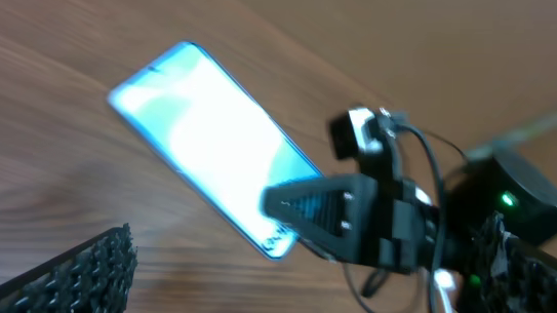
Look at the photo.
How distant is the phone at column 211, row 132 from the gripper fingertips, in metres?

0.149 m

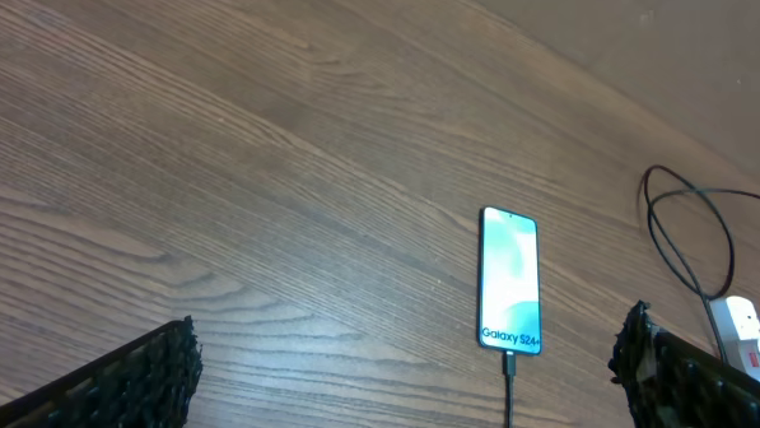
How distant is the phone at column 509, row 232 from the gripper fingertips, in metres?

0.405 m

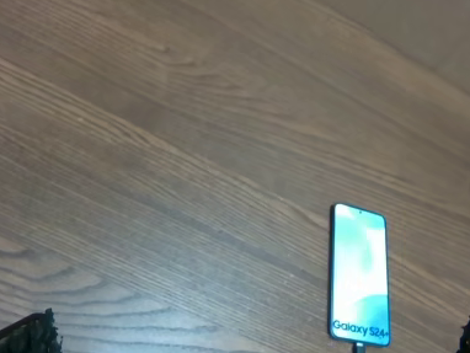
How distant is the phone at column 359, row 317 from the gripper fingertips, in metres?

0.371 m

